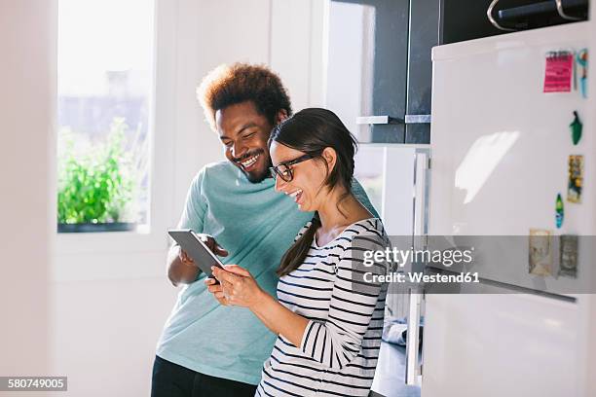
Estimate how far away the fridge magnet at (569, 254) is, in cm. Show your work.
Opposite edges: (569, 234), (568, 276)
Actual span ≈ 7.5 cm
Span in pixels = √((569 - 568)² + (276 - 234)²) = 42 px
Focal length ≈ 730 px
Distance = focal length × actual span / span in pixels = 730 × 7.5 / 42 = 130.4 cm
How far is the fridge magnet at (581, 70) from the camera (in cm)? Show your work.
Opposite edges: (582, 48), (582, 97)
Actual span ≈ 8.4 cm
Span in pixels = 97 - 48 = 49 px
Distance = focal length × actual span / span in pixels = 730 × 8.4 / 49 = 125.1 cm
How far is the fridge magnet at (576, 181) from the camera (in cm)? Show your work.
Opposite edges: (576, 154), (574, 203)
Actual span ≈ 8.6 cm
Span in pixels = √((576 - 574)² + (203 - 154)²) = 49 px
Distance = focal length × actual span / span in pixels = 730 × 8.6 / 49 = 128.1 cm
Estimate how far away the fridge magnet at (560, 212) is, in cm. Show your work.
Opposite edges: (559, 193), (559, 228)
Actual span ≈ 6.4 cm
Span in pixels = 228 - 193 = 35 px
Distance = focal length × actual span / span in pixels = 730 × 6.4 / 35 = 133.5 cm
